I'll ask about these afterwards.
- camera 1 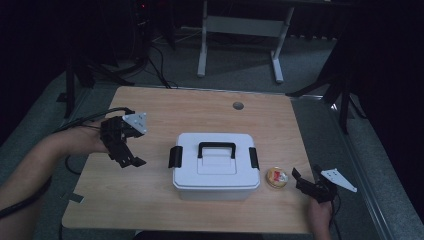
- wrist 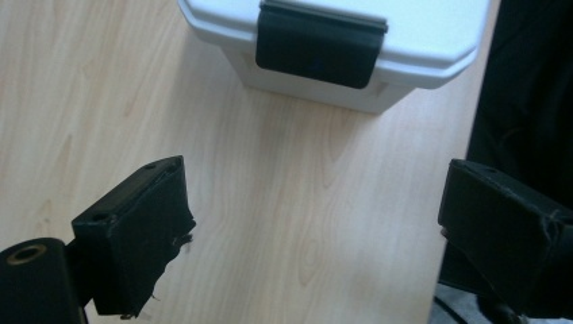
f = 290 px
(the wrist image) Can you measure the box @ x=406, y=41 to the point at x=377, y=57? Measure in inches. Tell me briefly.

~0.7 inches

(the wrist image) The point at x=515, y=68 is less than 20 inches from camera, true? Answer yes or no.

Yes.

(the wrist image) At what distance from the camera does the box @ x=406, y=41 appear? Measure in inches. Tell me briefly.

Around 6.2 inches.

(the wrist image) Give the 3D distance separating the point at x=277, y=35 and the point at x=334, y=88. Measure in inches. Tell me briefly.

About 4.0 inches.

